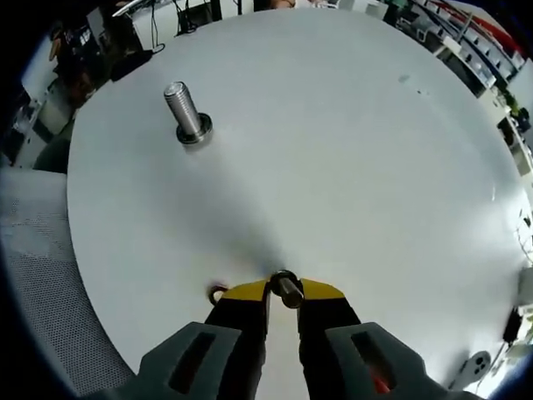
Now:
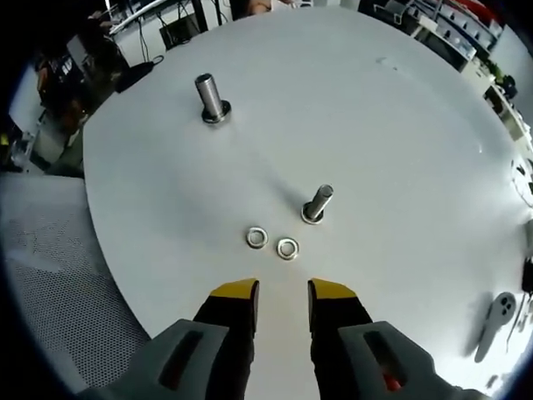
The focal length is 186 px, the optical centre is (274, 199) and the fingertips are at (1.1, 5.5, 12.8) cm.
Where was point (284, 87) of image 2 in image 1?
[286, 100]
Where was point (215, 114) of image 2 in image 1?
[192, 132]
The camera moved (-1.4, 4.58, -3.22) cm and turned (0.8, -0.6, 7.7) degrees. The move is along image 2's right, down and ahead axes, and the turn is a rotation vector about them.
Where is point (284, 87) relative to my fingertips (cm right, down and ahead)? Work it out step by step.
Same point in image 1: (286, 100)
Lens distortion: too large to triangulate
Depth by eye ≈ 21.3 cm
Right of the camera ≈ 1.2 cm
Down from the camera ≈ -14.9 cm
Offset = (right, down, depth) - fingertips = (1.2, -14.9, 21.3) - (1.1, 5.5, 12.8) = (0.1, -20.4, 8.5) cm
Between the fingers? no
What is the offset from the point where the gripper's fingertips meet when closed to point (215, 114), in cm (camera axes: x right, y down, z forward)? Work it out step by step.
Same point in image 1: (192, 132)
Lens distortion: too large to triangulate
Depth by eye ≈ 17.4 cm
Right of the camera ≈ -6.3 cm
Down from the camera ≈ -9.0 cm
Offset = (right, down, depth) - fingertips = (-6.3, -9.0, 17.4) - (1.1, 5.5, 12.8) = (-7.4, -14.5, 4.6) cm
Between the fingers? no
